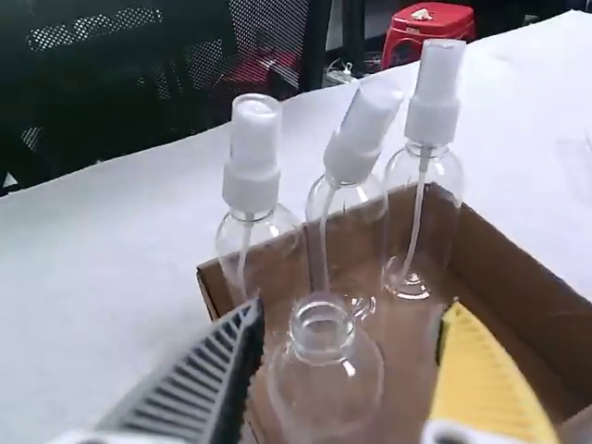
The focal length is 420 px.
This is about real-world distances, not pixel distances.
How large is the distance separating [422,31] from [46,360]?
1.219 m

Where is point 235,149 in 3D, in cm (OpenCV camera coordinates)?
(-2.3, -2.6, 15.4)

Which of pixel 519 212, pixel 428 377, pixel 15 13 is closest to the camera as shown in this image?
pixel 428 377

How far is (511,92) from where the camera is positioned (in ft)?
1.340

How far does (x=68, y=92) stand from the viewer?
0.471 metres

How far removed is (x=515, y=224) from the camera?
0.286 metres

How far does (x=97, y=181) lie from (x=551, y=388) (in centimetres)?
36.3

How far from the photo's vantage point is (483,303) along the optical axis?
0.797 ft

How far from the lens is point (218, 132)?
1.352 ft

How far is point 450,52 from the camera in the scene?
17.0cm

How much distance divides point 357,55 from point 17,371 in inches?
55.68

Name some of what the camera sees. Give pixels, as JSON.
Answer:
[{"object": "uncapped bottle", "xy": [324, 370]}]

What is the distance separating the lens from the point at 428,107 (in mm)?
182

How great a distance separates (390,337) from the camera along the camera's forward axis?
232mm

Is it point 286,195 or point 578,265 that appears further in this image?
point 286,195

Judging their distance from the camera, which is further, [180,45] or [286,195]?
[180,45]

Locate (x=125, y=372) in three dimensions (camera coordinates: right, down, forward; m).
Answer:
(-0.096, 0.085, 0.234)

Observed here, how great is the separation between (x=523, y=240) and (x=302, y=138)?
0.204 m
